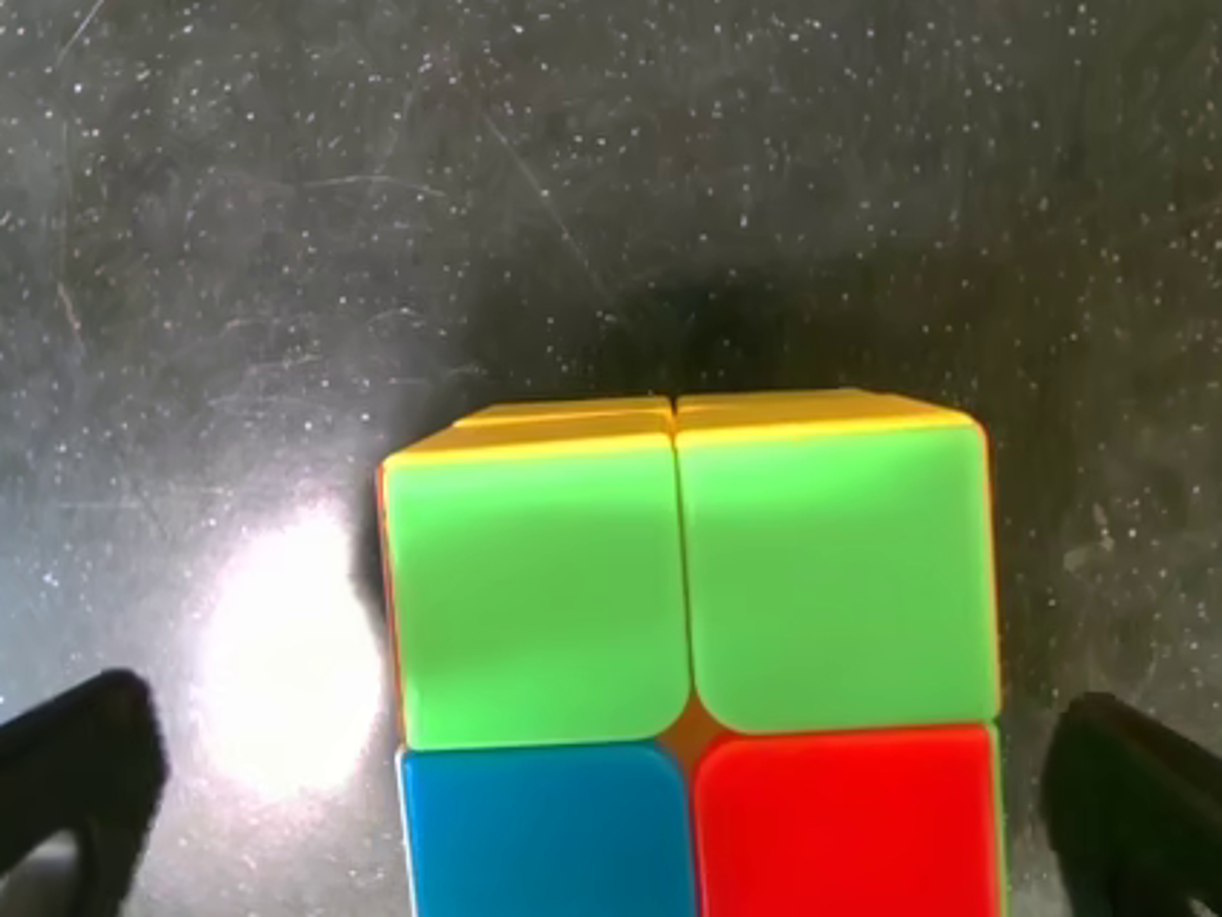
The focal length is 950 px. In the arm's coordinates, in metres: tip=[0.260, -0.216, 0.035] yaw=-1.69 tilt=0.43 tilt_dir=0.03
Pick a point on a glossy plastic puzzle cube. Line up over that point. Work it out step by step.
Glossy plastic puzzle cube: pixel (690, 647)
Spot straight below the gripper: (605, 699)
Offset right in the image ≈ 0.008 m
Offset up in the image ≈ 0.012 m
Image right, in the arm's axes = (cos(yaw), sin(yaw)) = (cos(-1.69), sin(-1.69)) = (-0.119, -0.993)
Image up, in the arm's axes = (-sin(yaw), cos(yaw)) = (0.993, -0.119)
Move = offset right · image right + offset up · image up = 0.008 · (-0.119, -0.993) + 0.012 · (0.993, -0.119) = (0.011, -0.009) m
Target = tip + move = (0.260, -0.216) + (0.011, -0.009) = (0.271, -0.225) m
Length of the move = √(0.011² + (-0.009)²) = 0.014 m
Lined up before moving (within 0.02 m)? 0.014 < 0.02, so yes
